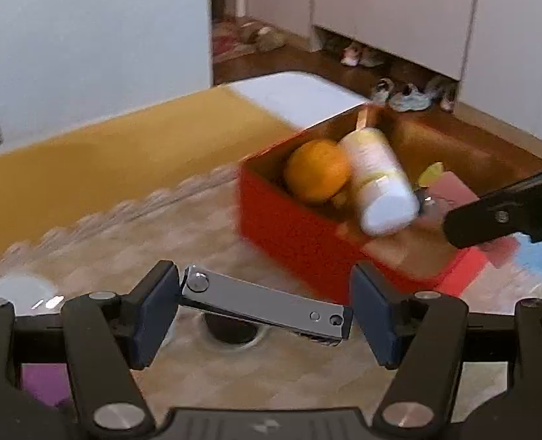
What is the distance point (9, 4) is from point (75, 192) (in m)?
0.811

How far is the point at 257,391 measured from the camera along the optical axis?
29.8 centimetres

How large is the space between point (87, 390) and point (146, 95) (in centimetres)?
137.1

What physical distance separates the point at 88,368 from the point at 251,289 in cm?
8.2

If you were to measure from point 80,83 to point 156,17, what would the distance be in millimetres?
275

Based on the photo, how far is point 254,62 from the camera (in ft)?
8.719

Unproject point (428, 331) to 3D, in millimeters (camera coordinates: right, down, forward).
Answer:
(30, 22, 89)

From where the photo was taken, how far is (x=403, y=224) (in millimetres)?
394

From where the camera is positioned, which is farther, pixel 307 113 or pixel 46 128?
pixel 46 128

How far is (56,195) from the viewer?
44.0 centimetres

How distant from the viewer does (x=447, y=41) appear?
2.022m

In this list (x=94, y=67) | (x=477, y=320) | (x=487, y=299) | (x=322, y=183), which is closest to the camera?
(x=477, y=320)

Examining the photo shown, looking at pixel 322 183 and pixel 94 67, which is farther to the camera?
pixel 94 67

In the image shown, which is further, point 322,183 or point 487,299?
point 322,183

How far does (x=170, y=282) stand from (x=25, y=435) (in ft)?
0.266

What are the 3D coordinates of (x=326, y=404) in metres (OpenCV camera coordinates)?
(0.034, 0.116, 0.292)

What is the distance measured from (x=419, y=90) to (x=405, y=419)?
241.3cm

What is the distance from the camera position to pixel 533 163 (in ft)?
6.096

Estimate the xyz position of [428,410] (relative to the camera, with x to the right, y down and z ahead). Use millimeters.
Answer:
(22, 28, 65)

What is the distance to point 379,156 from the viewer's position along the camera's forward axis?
417mm

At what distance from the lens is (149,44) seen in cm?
126.4

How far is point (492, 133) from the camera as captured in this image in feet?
6.675

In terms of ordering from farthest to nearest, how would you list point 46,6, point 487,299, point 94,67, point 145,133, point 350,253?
point 94,67, point 46,6, point 145,133, point 487,299, point 350,253
